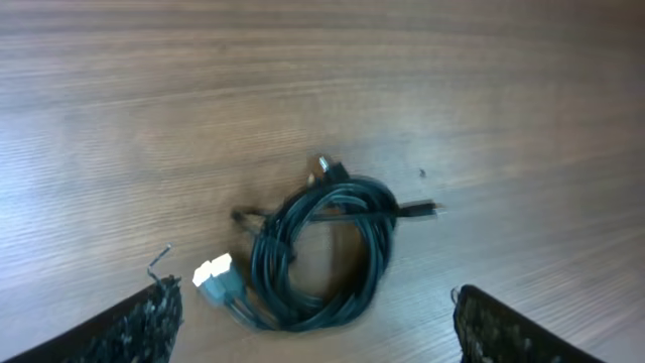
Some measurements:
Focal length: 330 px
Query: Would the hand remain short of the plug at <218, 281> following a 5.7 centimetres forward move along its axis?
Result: yes
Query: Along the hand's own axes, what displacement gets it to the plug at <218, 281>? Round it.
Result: 7 centimetres left / 9 centimetres down / 10 centimetres forward
